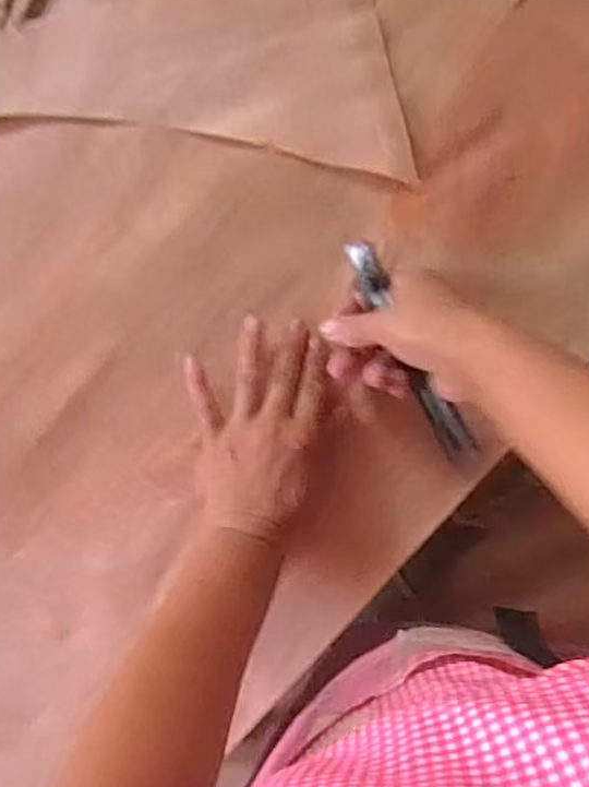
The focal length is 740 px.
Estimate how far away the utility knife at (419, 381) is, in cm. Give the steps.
Edges: (349, 243), (465, 462)
Physical span across the line of sight ≈ 16.0 cm
Span in pixels = sqrt((465 - 349)^2 + (462 - 243)^2) = 248 px
Depth = focal length * physical span / span in pixels = 740 * 16.0 / 248 = 47.7 cm
